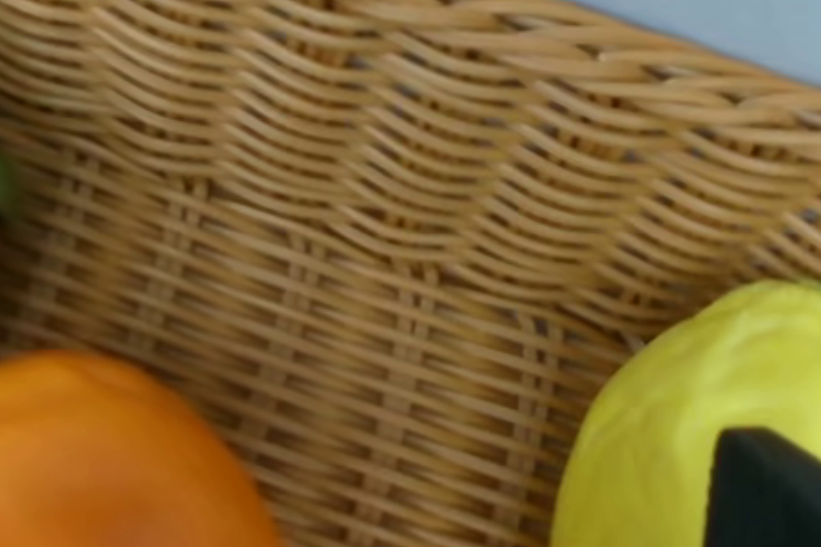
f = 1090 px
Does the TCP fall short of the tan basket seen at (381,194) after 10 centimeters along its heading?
nope
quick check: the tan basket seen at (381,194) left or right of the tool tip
right
